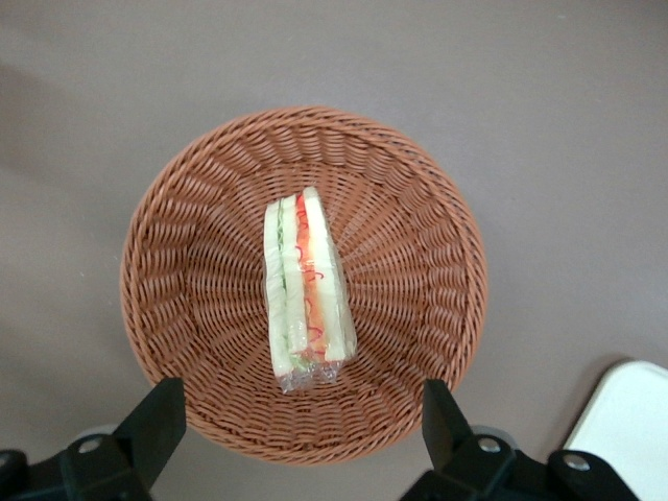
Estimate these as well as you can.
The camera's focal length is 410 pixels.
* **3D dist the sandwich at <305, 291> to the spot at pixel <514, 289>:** 22cm
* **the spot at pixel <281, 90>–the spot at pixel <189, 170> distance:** 11cm
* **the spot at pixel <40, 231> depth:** 37cm
